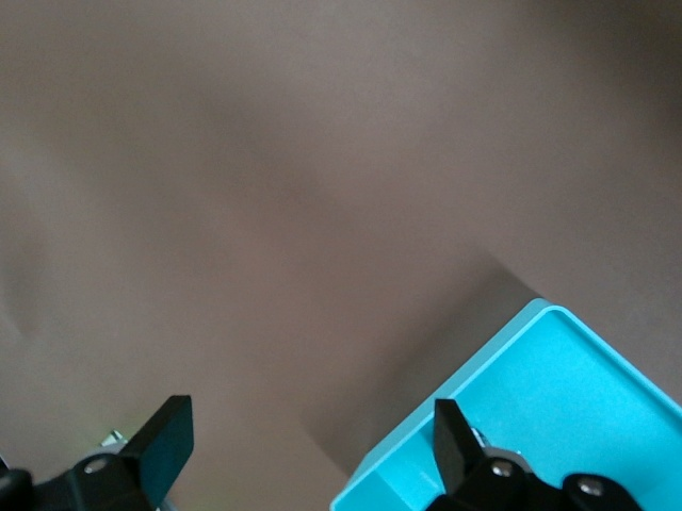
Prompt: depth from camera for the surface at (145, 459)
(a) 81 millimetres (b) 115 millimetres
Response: (b) 115 millimetres

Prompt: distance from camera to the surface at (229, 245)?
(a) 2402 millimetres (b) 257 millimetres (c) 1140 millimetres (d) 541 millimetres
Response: (d) 541 millimetres

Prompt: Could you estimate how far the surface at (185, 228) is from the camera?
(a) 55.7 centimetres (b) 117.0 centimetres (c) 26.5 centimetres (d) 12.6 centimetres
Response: (a) 55.7 centimetres

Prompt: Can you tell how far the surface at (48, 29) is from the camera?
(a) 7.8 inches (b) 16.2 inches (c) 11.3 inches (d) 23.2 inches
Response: (d) 23.2 inches

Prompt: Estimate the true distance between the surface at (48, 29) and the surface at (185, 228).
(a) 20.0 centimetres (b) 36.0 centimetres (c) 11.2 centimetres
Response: (b) 36.0 centimetres

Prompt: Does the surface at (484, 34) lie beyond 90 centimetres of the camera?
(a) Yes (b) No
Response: (b) No

